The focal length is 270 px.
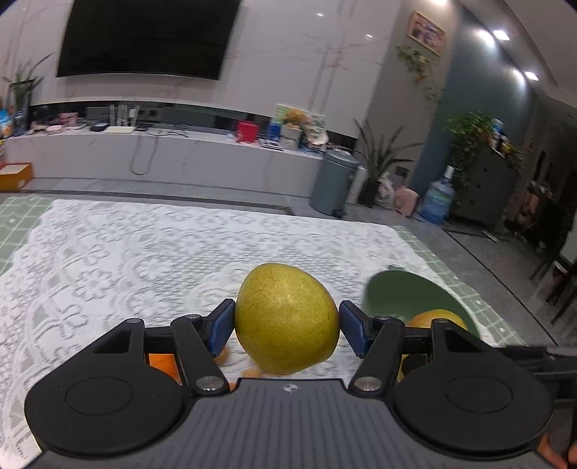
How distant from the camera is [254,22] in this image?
136.9cm

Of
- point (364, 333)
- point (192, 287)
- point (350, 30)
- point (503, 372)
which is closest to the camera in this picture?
point (503, 372)

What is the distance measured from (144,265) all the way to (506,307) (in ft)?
6.874

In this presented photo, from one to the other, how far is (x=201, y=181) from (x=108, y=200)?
632mm

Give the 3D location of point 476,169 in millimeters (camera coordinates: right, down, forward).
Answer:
(1995, -760, 2296)

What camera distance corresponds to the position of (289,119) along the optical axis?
1824 mm

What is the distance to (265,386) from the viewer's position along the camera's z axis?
0.060m

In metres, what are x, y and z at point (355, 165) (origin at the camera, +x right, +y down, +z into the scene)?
(0.424, -0.490, 1.666)

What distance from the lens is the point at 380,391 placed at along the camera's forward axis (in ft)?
0.187

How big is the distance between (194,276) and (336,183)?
4.818 feet

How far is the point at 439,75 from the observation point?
1.910m

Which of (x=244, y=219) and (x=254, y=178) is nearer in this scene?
(x=244, y=219)

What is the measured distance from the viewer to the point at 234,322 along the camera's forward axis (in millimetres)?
135

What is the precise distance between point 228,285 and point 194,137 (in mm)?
1462

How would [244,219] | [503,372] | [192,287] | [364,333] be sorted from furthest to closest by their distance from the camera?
[244,219]
[192,287]
[364,333]
[503,372]

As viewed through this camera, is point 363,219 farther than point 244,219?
Yes

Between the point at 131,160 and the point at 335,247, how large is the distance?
148.6 centimetres

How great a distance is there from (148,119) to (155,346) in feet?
6.347

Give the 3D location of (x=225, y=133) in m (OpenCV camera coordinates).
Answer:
(-0.458, -0.771, 1.792)

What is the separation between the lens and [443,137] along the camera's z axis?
227.7 centimetres

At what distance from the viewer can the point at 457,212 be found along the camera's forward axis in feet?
8.274

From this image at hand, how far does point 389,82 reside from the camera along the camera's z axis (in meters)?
1.881
